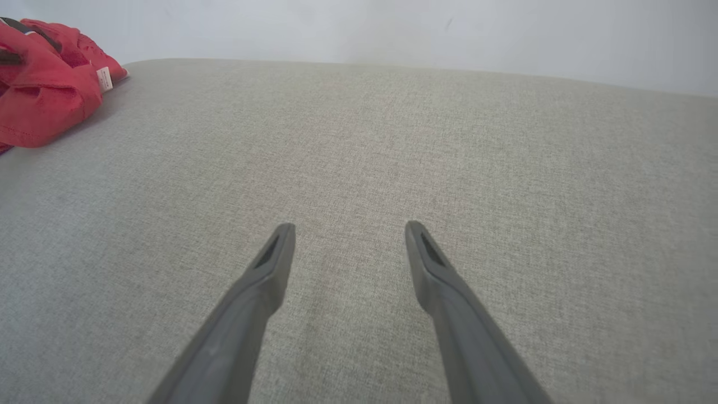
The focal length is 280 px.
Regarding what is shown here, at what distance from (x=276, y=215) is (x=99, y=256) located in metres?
0.124

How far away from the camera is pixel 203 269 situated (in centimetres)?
15.9

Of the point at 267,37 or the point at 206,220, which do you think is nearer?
the point at 206,220

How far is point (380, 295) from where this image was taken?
5.51 inches

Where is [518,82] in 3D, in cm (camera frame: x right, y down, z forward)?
(15.8, -14.1, 26.8)

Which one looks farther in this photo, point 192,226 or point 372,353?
point 192,226

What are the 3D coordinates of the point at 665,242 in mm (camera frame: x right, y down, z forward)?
(168, 11, 142)

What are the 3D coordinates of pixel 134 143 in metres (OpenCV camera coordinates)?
(-0.209, -0.073, 0.244)

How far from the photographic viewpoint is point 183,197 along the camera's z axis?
194 mm

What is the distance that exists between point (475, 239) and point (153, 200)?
222mm

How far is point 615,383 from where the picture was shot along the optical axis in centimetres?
10.9

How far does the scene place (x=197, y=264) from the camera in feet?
0.530

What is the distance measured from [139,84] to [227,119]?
208 mm

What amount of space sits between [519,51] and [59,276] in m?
0.583

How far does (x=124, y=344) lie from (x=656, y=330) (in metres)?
0.266

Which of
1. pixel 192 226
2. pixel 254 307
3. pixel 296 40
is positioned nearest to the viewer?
pixel 254 307

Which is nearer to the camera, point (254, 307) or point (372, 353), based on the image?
point (254, 307)

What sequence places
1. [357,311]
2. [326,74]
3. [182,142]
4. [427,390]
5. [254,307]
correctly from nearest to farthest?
[254,307]
[427,390]
[357,311]
[182,142]
[326,74]

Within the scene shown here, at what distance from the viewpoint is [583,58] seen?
0.381 metres

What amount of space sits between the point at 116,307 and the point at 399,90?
0.920 ft

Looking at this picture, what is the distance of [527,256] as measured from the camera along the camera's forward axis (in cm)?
14.4

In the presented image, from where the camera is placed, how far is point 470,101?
24.3 centimetres

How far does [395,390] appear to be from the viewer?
0.383ft
